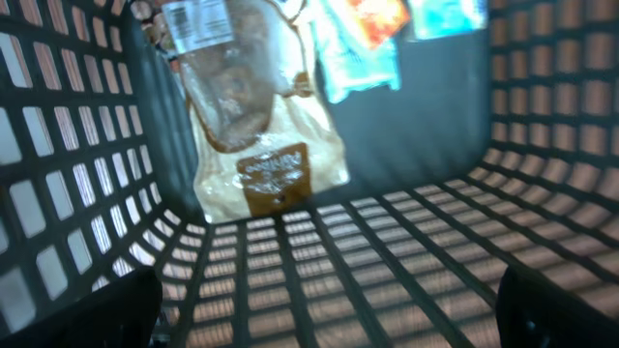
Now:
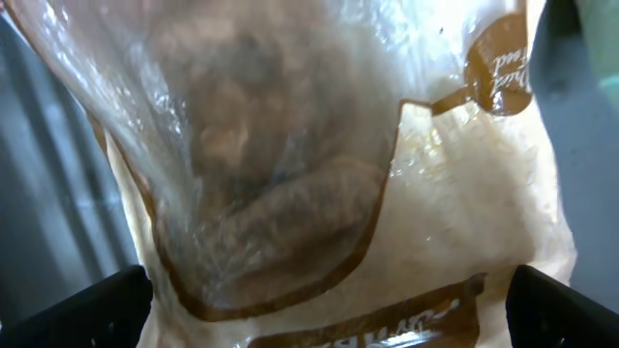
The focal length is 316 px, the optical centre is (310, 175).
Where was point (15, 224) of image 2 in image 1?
[154, 139]
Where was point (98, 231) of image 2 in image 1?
[178, 144]
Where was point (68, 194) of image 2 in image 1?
[170, 130]
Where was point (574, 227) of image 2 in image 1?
[341, 137]
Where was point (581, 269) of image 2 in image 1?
[346, 152]
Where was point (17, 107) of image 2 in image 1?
[157, 100]
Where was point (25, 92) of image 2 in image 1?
[160, 95]
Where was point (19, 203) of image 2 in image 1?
[155, 132]
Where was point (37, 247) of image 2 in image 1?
[159, 148]
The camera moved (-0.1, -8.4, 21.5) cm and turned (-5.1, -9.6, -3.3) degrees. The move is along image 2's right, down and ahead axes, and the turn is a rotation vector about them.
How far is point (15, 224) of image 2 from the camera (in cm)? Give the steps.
Same point in image 1: (154, 139)
Lens distortion: small
Corrected for the turn = (154, 139) rotated by (5.1, 9.6, 3.3) degrees = (217, 106)
Parallax in x = 217 − 15 = 202 px
Pixels from centre = 217 − 310 = -93 px
Depth = (focal length × move right − pixels from centre × move ahead) ÷ parallax = (316 × (-0.1) − (-93) × 21.5) ÷ 202 = (-31.6 − (-1999.5)) ÷ 202 = 1967.9 ÷ 202 = 9.7 cm
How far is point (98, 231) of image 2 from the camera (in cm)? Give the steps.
Same point in image 1: (178, 144)
Lens distortion: small
Corrected for the turn = (178, 144) rotated by (5.1, 9.6, 3.3) degrees = (238, 112)
Parallax in x = 238 − 98 = 140 px
Pixels from centre = 238 − 310 = -72 px
Depth = (focal length × move right − pixels from centre × move ahead) ÷ parallax = (316 × (-0.1) − (-72) × 21.5) ÷ 140 = (-31.6 − (-1548)) ÷ 140 = 1516.4 ÷ 140 = 10.8 cm
